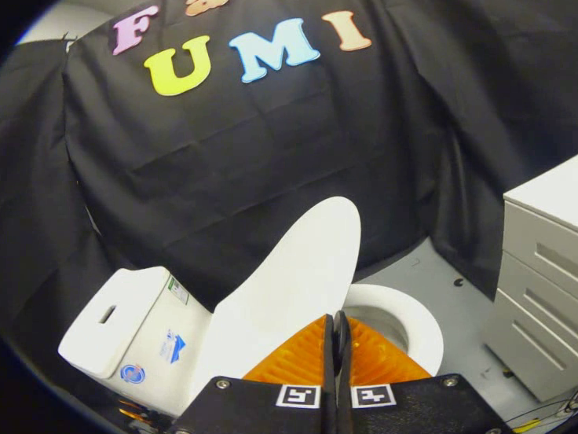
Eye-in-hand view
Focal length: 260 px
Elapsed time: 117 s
Given 200 cm, is the surface at x=308, y=106 nearer the camera than that? Write 1 for yes and 0 for no. 1
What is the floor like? pale grey and smooth
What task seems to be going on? The gripper seems to be working around a toilet, perhaps to move its lid or seat.
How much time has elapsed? 117 seconds
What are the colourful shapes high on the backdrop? letters
